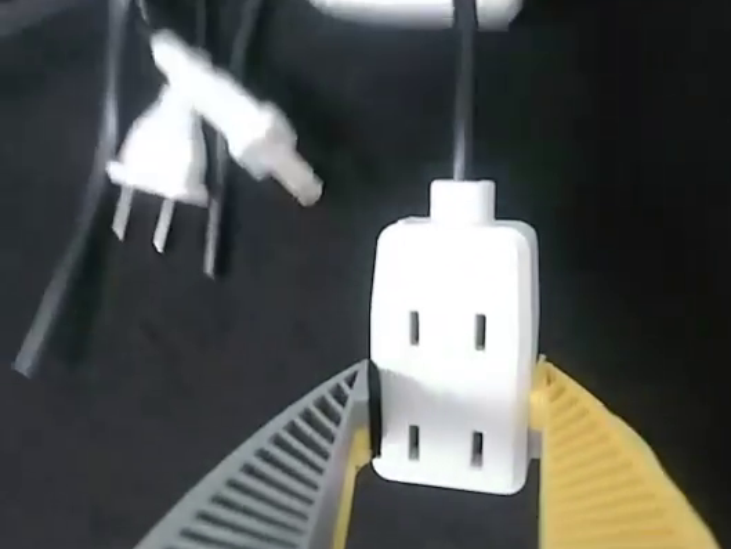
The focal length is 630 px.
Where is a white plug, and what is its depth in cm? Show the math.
Pixel: (456, 309)
Edge pixels: (449, 487), (458, 182)
Size in the image = √((458 - 449)² + (487 - 182)²) = 305 px
True size ≈ 5.9 cm
Distance from the camera = focal length × true size / size in the image = 630 × 5.9 / 305 = 12.2 cm
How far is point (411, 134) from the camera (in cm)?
16.3
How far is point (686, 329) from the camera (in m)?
0.16
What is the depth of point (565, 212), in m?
0.16
